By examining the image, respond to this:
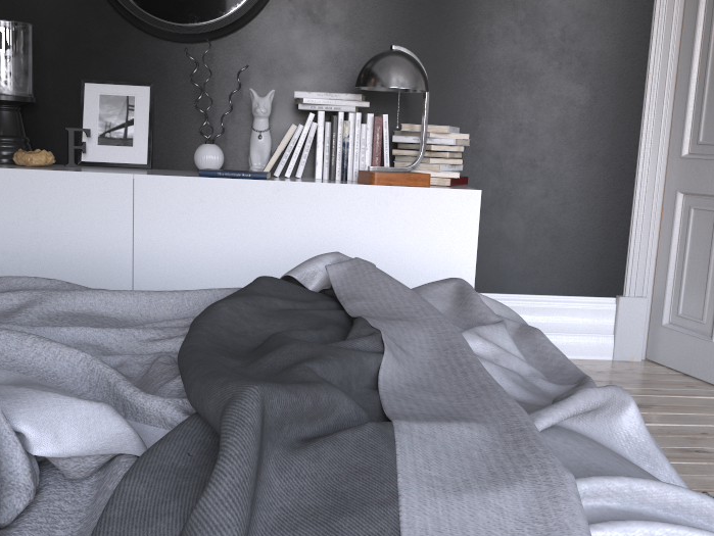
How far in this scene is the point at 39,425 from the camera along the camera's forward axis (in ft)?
3.47

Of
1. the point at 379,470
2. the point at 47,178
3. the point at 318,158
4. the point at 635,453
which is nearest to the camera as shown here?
the point at 379,470

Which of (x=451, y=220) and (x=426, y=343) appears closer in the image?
(x=426, y=343)

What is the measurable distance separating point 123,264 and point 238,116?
1021 mm

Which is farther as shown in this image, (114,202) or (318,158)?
(318,158)

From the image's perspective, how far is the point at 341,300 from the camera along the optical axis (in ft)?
6.77

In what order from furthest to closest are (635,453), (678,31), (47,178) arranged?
1. (678,31)
2. (47,178)
3. (635,453)

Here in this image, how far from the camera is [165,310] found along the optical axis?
6.56 feet

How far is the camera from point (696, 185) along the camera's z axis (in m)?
4.43

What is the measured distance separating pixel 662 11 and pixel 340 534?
4203 millimetres

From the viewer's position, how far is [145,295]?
1983mm

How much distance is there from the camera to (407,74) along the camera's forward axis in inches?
149

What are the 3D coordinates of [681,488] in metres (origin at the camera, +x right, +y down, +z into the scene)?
(0.40, 0.27, 1.10)

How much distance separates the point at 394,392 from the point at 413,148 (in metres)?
2.97

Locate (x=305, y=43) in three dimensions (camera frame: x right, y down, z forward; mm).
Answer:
(-246, -1079, 4402)

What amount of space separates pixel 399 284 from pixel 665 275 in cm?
294

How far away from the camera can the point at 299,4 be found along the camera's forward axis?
4.37 meters

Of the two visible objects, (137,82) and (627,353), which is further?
(627,353)

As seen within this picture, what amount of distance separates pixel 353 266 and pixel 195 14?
8.22 ft

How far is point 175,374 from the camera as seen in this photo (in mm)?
1435

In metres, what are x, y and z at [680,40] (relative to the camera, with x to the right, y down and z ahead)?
(1.61, -1.13, 4.56)

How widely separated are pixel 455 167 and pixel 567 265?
0.87 metres

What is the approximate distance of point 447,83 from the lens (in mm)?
4486
